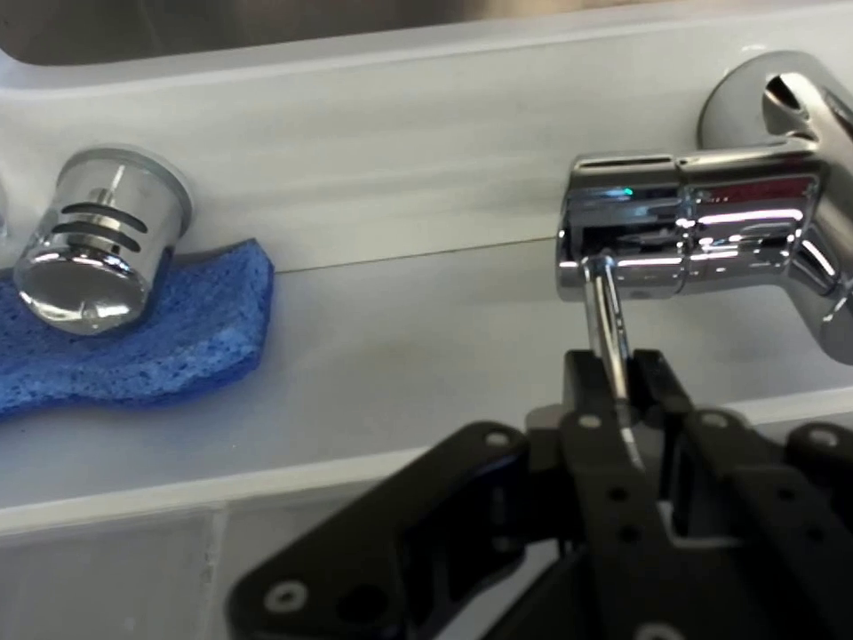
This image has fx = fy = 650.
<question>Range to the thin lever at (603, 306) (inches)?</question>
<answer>7.5 in.</answer>
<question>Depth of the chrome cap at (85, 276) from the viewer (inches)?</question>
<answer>8.2 in.</answer>
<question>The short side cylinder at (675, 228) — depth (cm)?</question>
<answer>20.1 cm.</answer>
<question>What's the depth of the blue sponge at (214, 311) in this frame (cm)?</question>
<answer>23.8 cm.</answer>
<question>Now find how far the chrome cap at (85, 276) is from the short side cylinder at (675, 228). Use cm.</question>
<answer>18.7 cm.</answer>
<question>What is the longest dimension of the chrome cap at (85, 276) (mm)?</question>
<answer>68 mm.</answer>
